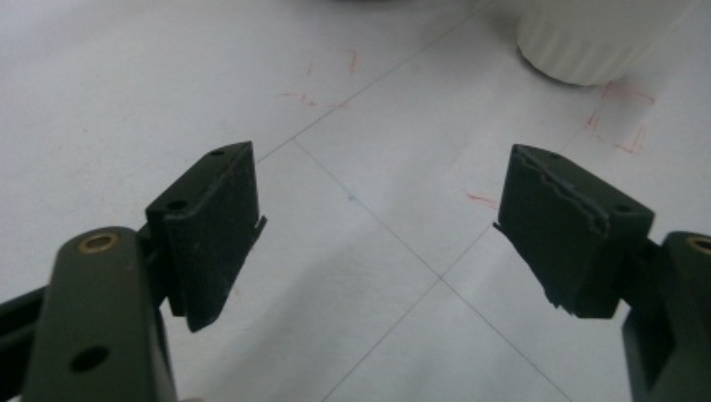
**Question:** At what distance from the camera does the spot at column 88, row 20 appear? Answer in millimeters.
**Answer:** About 209 millimetres.

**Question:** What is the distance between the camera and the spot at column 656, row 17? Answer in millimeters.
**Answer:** That's 152 millimetres.

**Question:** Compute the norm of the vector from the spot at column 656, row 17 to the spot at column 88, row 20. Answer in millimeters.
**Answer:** roughly 289 millimetres

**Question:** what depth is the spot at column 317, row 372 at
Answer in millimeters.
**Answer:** Estimated at 125 millimetres.

